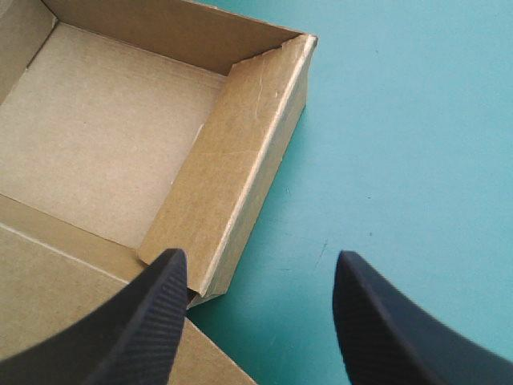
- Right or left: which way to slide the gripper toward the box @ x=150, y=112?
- Left
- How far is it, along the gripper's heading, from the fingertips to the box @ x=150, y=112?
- 25.6 cm
